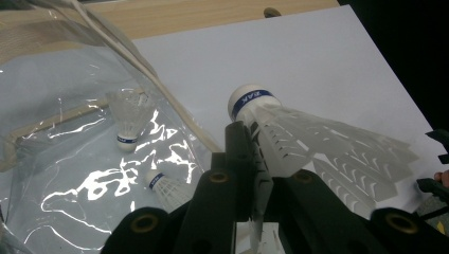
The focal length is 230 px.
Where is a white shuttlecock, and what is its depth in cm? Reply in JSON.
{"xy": [131, 105], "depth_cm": 34.6}
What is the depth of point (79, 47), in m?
0.351
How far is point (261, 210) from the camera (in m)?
0.077
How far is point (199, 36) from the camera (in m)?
0.431
